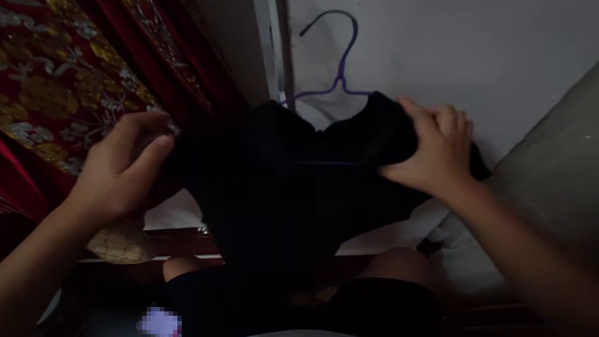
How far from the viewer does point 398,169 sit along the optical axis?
33.9cm

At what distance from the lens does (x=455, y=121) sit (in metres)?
0.338

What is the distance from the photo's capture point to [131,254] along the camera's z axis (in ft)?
1.558

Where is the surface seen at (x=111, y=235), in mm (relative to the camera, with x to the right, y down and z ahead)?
(-411, 188, 426)

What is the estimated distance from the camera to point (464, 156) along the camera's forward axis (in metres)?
0.337

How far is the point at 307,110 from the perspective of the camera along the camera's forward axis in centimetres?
47.4

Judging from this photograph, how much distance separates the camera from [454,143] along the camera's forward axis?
330 millimetres

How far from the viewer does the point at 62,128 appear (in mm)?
232

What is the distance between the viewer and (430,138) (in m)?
0.323

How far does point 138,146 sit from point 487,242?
16.46 inches

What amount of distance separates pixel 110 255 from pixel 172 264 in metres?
0.158

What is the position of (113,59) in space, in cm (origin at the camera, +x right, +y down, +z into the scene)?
(-22.2, -17.0, 29.1)

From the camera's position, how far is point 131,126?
0.212 meters

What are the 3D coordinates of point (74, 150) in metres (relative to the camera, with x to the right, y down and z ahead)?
(-0.258, -0.031, 0.243)
